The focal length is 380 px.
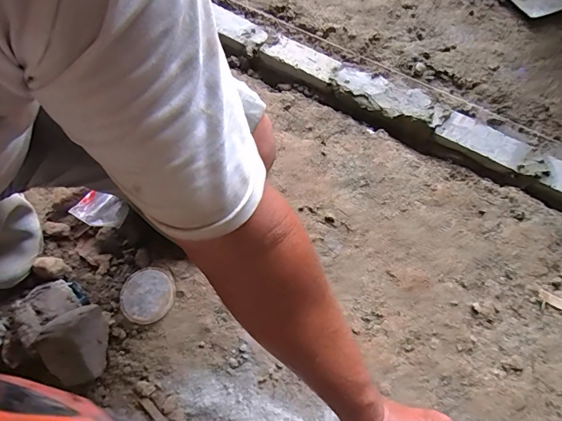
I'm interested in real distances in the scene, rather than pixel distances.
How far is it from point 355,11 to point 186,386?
982mm

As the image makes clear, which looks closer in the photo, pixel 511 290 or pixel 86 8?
pixel 86 8

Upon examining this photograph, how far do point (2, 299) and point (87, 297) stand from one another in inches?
5.86

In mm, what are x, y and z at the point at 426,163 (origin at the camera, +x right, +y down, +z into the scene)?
(311, -100, 809)

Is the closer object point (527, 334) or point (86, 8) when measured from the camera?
point (86, 8)

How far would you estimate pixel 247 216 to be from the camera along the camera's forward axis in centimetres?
26.1

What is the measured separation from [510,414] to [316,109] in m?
0.677

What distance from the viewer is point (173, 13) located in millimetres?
179

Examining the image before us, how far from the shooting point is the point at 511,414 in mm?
585

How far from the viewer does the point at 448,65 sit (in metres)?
0.939

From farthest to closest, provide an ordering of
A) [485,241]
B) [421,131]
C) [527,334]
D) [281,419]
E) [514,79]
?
[514,79] > [421,131] > [485,241] > [527,334] > [281,419]

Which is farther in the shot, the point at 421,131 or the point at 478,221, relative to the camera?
the point at 421,131

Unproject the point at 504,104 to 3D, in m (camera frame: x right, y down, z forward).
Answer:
(0.539, -0.256, 0.914)

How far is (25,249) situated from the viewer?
0.670 metres

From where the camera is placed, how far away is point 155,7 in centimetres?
17.0

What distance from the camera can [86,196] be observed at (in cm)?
70.2

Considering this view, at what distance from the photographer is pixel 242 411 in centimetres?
58.8

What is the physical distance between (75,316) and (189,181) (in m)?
0.502

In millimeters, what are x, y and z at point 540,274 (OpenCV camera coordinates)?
(480, 119, 701)

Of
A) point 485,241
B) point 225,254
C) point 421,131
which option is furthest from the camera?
point 421,131

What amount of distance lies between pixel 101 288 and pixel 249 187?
54.3cm

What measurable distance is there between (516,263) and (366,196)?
0.990 feet

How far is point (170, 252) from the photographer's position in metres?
0.704
